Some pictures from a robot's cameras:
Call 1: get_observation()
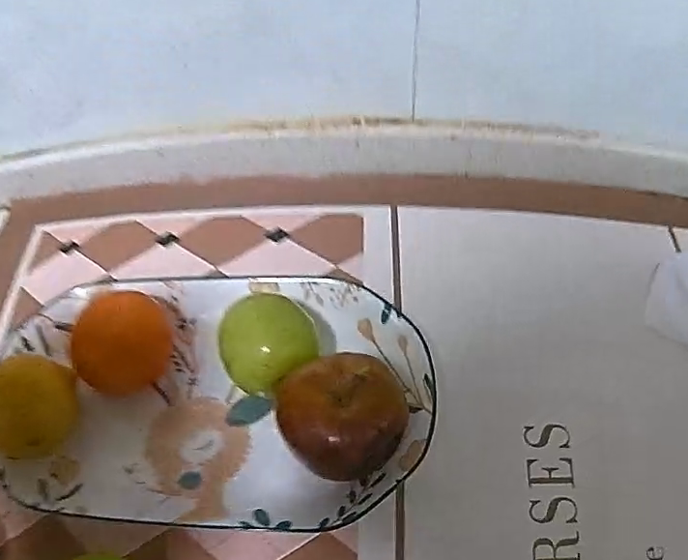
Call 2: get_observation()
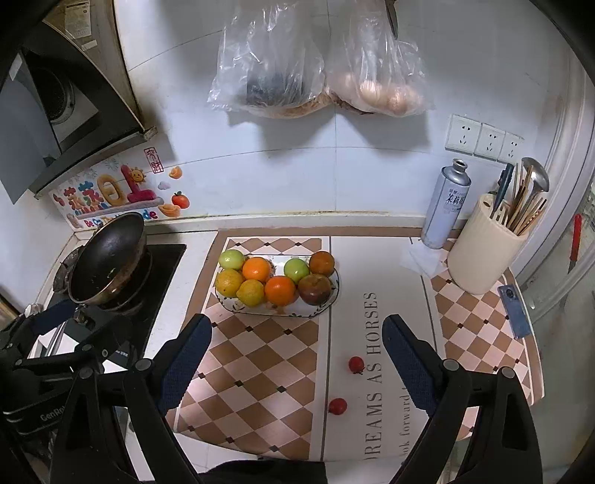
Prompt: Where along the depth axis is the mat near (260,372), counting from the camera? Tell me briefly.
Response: I'd estimate 15.5 inches.

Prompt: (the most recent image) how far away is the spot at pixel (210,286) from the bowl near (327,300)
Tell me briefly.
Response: Somewhere around 11.2 inches.

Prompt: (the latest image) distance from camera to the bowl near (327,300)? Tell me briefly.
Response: Its depth is about 18.1 inches.

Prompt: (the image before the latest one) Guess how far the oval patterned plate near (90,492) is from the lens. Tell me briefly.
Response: 11.8 inches.

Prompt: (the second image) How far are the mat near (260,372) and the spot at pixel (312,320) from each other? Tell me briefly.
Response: Around 5.9 inches.

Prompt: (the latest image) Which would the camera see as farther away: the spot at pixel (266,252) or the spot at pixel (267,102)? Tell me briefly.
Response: It would be the spot at pixel (266,252).

